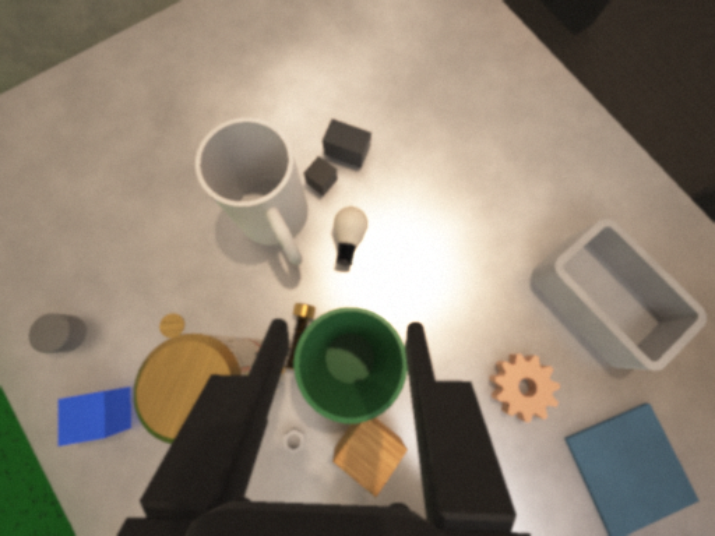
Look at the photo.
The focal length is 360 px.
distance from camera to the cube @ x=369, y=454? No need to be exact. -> Roughly 26 centimetres.
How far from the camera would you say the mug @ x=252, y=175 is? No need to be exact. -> Roughly 32 centimetres.
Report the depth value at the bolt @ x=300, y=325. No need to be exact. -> Roughly 30 centimetres.
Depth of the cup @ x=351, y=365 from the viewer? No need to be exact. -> Roughly 30 centimetres.
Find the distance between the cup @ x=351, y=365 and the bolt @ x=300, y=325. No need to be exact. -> Roughly 5 centimetres.
